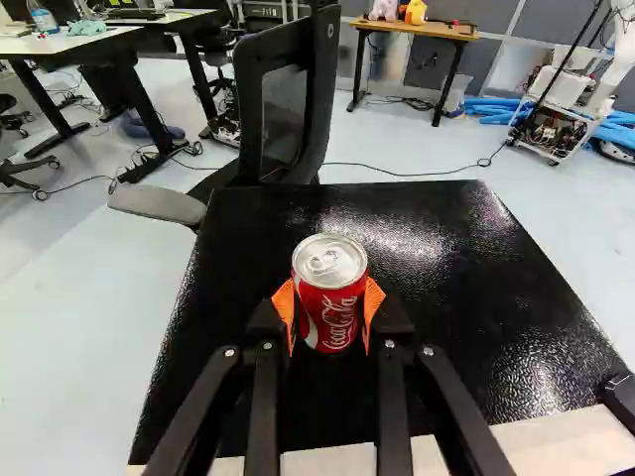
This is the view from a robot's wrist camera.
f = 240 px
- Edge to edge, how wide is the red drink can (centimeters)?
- I'd put it at 4.9 cm.
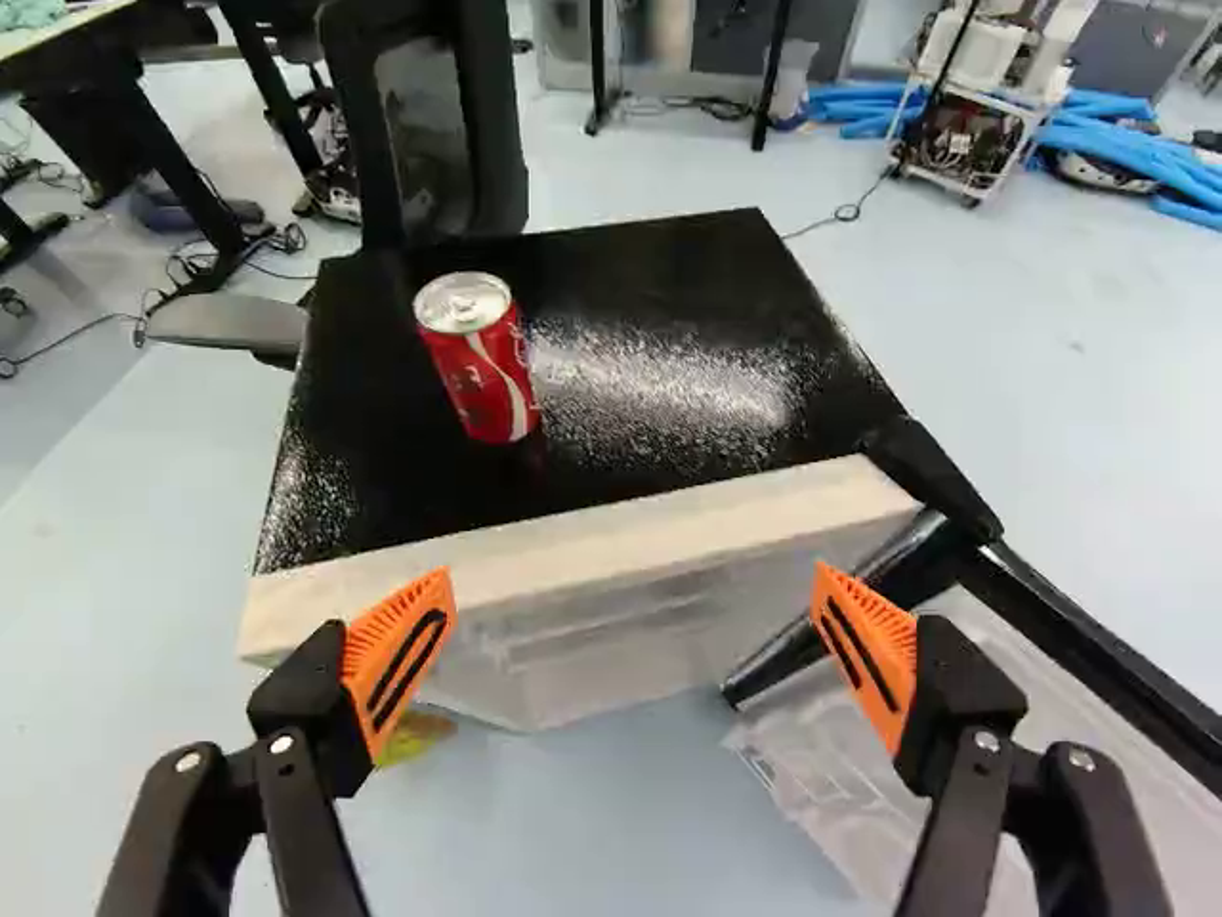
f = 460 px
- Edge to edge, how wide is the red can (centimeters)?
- I'd put it at 5.7 cm.
